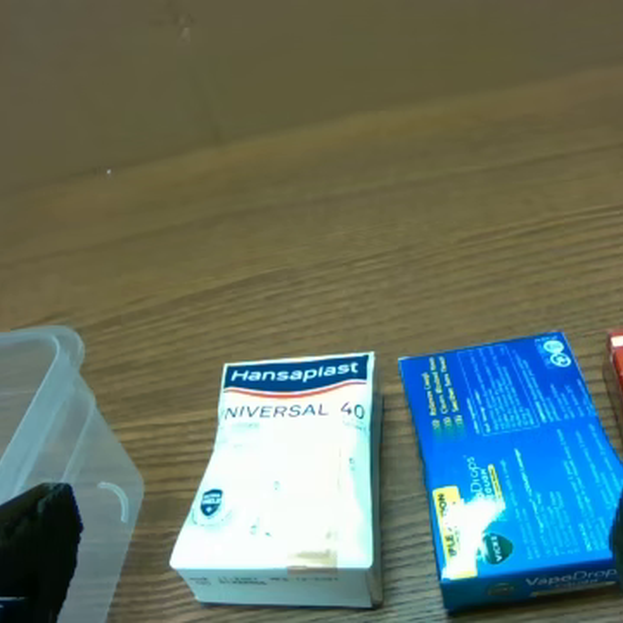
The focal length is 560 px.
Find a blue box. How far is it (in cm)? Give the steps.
Location: (525, 475)
Endpoints: (427, 485), (614, 450)
Apparent size = √((614 − 427)² + (485 − 450)²) = 190 px
Real size ≈ 7.3 cm
Distance = focal length × real size / apparent size = 560 × 7.3 / 190 = 21.5 cm
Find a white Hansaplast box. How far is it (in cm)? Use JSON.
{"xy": [279, 544], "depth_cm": 20.9}
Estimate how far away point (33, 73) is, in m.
0.543
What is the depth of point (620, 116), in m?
0.476
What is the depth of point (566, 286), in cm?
33.6
